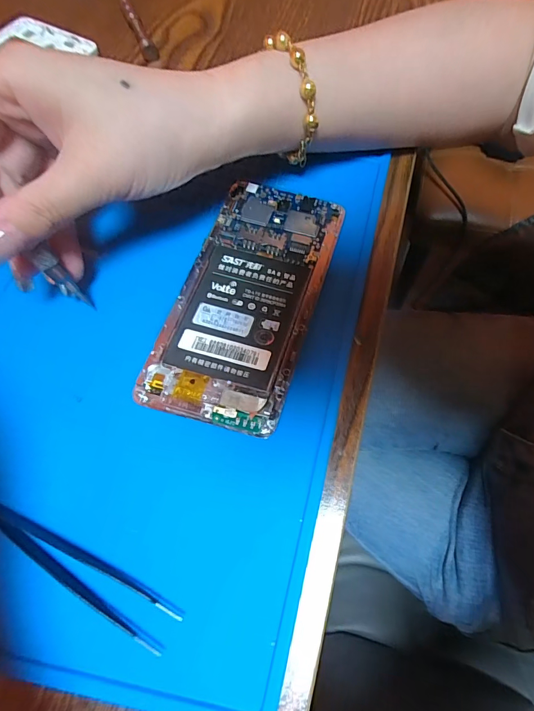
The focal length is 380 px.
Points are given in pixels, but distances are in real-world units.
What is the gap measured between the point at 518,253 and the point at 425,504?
0.366m

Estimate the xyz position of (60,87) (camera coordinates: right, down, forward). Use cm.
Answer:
(-7.4, -10.3, 15.8)

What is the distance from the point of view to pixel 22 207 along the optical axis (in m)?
0.172

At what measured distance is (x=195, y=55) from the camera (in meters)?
0.296

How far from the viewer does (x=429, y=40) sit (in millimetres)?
189

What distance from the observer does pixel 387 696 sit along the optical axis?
13.97 inches

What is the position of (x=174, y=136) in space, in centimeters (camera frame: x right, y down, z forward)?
(-3.6, -9.6, 17.0)

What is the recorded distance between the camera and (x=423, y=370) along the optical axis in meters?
0.335

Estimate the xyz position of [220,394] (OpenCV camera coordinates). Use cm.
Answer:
(-1.8, 1.7, 19.0)

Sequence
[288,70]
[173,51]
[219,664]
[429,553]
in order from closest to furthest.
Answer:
[219,664]
[288,70]
[173,51]
[429,553]

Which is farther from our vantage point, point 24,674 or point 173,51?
point 173,51

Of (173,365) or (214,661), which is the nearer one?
(214,661)

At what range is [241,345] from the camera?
0.198 meters

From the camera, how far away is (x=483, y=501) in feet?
1.085

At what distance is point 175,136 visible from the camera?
170mm

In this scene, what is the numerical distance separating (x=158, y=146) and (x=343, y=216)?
10.4 cm

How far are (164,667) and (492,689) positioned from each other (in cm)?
40.6

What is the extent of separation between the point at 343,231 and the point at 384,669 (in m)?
0.425

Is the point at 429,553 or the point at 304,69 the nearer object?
the point at 304,69

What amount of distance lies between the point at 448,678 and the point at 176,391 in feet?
1.384

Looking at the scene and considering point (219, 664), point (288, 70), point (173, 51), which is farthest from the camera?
point (173, 51)

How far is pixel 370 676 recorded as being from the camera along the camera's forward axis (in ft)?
1.220
